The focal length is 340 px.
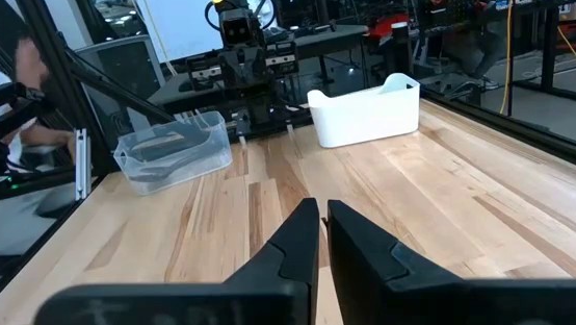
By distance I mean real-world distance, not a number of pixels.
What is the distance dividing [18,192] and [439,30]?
7.753 feet

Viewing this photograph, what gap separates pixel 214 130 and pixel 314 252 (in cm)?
57.2

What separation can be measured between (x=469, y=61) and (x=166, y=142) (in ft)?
10.421

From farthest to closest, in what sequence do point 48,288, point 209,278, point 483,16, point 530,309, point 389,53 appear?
point 389,53, point 483,16, point 48,288, point 209,278, point 530,309

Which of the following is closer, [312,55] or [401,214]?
[401,214]

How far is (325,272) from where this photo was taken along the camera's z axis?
0.336m

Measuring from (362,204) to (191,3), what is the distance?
2994 millimetres

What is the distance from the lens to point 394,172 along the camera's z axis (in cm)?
48.3

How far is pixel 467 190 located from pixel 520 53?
3.865m

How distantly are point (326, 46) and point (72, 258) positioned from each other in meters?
0.921

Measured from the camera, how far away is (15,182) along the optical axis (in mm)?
754

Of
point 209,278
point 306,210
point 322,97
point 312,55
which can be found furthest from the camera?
point 312,55

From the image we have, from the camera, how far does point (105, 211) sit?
57.1cm

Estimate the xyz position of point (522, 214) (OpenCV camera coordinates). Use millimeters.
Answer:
(244, 54, 345)

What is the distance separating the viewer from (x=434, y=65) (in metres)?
3.344

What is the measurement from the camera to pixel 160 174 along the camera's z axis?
1.988 ft

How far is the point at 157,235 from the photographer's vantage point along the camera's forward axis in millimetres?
466

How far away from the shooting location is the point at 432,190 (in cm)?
42.1

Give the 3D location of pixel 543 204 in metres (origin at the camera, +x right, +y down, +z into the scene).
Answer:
(0.271, 0.045, 0.351)

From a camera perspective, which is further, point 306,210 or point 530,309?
point 306,210

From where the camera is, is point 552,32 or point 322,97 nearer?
point 322,97

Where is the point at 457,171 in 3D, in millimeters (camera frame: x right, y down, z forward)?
(228, 12, 447)

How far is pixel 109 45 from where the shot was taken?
1.841 m
